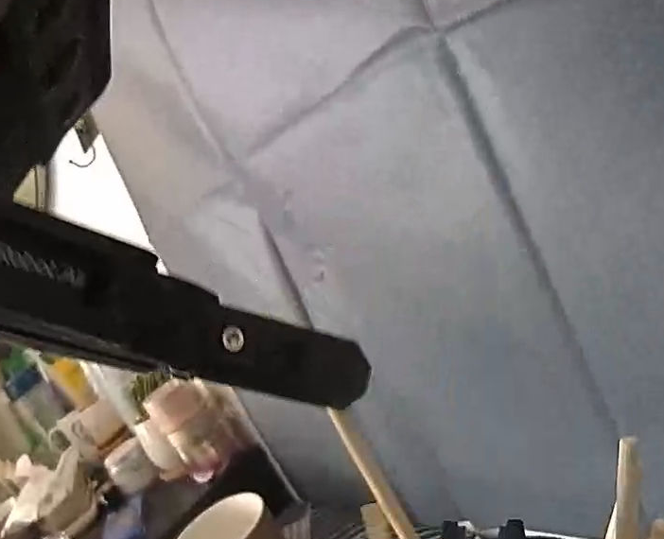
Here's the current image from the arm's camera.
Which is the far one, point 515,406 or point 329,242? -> Point 329,242
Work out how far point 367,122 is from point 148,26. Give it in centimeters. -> ~22.2cm
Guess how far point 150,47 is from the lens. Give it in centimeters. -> ~40.9cm
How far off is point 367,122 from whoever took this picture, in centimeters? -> ~29.5cm
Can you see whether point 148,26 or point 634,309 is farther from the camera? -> Point 148,26
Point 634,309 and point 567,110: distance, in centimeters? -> ~9.3cm
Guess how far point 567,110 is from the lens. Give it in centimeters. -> ~21.7cm
